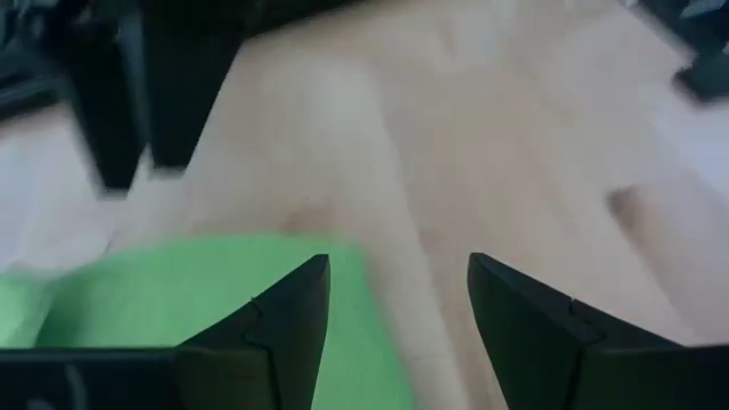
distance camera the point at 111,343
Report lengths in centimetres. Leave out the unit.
19.8
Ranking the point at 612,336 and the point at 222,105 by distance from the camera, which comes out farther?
point at 222,105
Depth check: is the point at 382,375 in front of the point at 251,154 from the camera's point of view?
yes
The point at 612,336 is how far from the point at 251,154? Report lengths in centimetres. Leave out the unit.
23.2
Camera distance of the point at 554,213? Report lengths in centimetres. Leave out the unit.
17.7
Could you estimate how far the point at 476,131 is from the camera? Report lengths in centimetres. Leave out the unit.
21.4
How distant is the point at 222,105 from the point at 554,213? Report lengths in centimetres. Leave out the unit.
24.7
